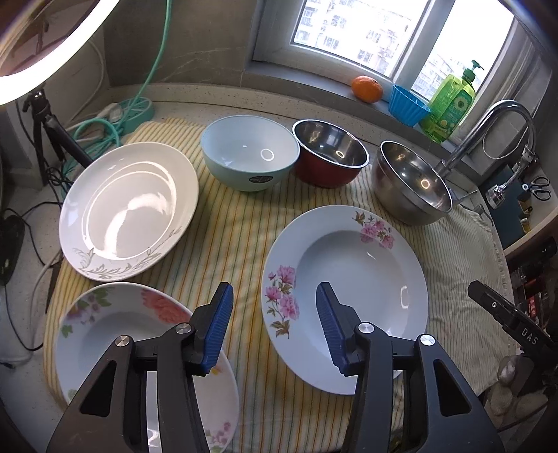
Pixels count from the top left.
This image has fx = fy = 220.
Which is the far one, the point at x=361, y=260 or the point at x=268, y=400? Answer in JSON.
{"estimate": "point at x=361, y=260"}
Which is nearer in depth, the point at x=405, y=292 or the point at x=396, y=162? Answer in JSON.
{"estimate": "point at x=405, y=292"}
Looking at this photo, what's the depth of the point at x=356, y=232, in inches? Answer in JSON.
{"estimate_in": 9.2}
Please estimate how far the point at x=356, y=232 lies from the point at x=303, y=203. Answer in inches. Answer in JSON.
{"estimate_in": 3.0}
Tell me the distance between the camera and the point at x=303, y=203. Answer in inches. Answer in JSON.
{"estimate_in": 10.4}
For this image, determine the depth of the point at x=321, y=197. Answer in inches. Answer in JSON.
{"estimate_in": 10.8}
